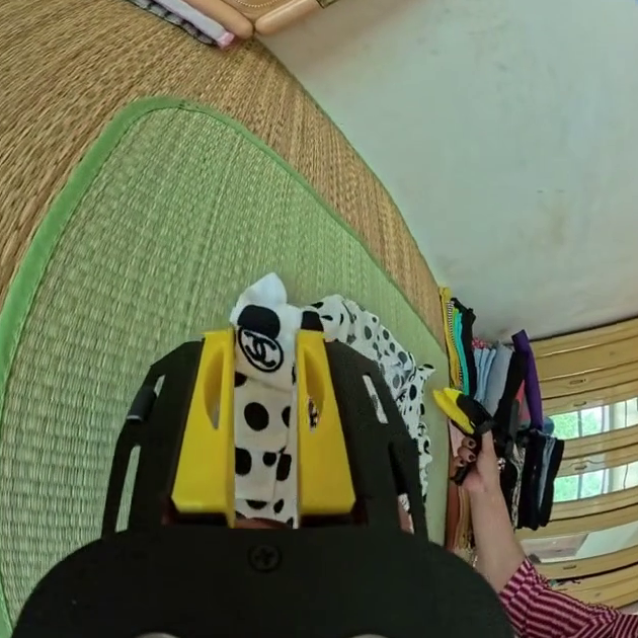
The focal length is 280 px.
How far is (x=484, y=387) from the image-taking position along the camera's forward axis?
126.7 centimetres

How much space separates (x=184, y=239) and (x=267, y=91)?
32.1 centimetres

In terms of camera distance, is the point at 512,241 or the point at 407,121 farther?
the point at 512,241

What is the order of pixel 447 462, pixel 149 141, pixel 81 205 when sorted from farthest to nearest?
pixel 447 462
pixel 149 141
pixel 81 205

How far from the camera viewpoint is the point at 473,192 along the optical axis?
0.691 m

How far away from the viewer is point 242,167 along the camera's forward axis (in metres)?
0.257

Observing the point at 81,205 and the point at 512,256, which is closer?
the point at 81,205

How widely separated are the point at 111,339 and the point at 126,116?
6.92 inches

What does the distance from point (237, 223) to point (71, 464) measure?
0.716 ft

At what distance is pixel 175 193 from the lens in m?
0.187

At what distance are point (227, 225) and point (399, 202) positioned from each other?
65.9 centimetres

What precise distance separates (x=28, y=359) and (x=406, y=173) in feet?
2.545

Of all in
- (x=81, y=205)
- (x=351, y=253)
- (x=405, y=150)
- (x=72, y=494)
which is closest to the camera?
(x=72, y=494)

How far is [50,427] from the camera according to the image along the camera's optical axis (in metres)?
0.091

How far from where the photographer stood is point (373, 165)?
2.111 ft

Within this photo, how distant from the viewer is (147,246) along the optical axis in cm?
16.1

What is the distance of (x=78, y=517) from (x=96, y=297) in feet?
0.405

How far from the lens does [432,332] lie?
871 millimetres

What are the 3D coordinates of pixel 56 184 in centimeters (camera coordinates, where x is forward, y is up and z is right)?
(11.2, 8.6, -15.0)

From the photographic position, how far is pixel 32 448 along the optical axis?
0.080 metres

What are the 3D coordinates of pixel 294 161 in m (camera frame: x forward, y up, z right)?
(0.349, 0.209, -0.026)

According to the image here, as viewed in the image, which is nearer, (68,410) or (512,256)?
(68,410)

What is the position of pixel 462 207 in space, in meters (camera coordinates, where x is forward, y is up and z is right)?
(0.748, 0.320, 0.418)
